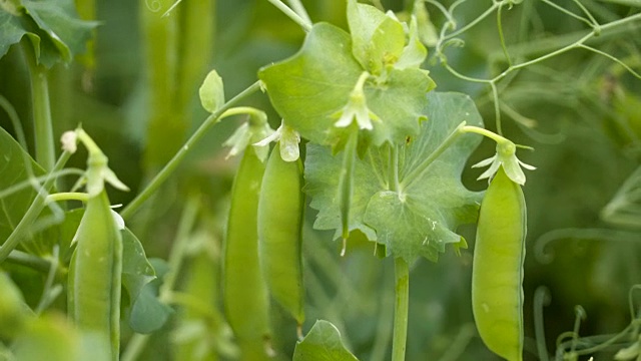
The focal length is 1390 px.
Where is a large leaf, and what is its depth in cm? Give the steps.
Location: (418, 199)
Edge pixels: (315, 227), (480, 140)
Apparent size = sqrt((480 - 315)^2 + (227 - 140)^2) = 187 px
Actual size: about 6.4 cm
Depth = focal length * actual size / apparent size = 1390 * 6.4 / 187 = 47.6 cm
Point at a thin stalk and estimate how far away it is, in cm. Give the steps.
Location: (183, 152)
Edge pixels: (122, 217), (256, 81)
Apparent size = sqrt((256 - 122)^2 + (217 - 81)^2) = 191 px
Actual size: about 6.7 cm
Depth = focal length * actual size / apparent size = 1390 * 6.7 / 191 = 48.8 cm
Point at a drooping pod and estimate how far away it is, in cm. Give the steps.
Location: (244, 261)
Edge pixels: (244, 150), (246, 351)
Apparent size = sqrt((246 - 244)^2 + (351 - 150)^2) = 201 px
Actual size: about 7.4 cm
Depth = focal length * actual size / apparent size = 1390 * 7.4 / 201 = 51.2 cm
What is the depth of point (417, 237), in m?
0.470
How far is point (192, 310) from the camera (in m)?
0.659
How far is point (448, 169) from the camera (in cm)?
49.8
